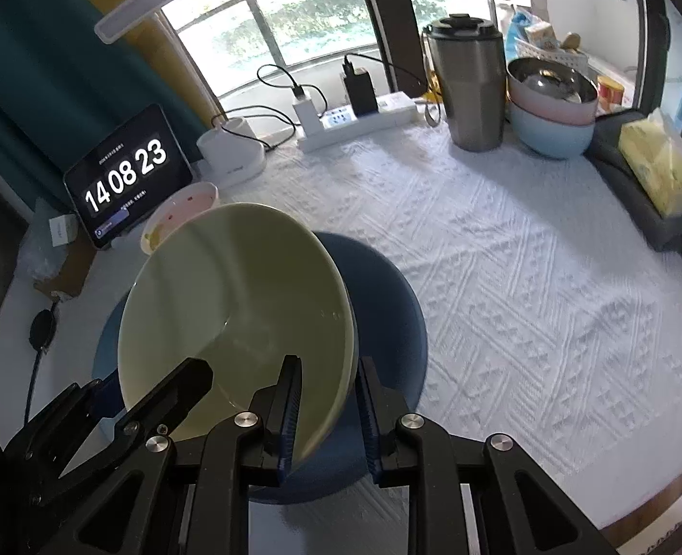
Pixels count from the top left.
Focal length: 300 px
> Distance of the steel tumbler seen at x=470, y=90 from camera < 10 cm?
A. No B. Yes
A
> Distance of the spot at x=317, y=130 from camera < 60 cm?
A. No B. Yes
B
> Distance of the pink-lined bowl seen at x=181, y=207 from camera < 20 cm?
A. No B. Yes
A
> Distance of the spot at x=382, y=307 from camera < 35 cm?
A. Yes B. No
A
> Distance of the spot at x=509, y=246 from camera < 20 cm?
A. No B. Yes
A
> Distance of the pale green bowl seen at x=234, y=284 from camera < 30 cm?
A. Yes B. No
A
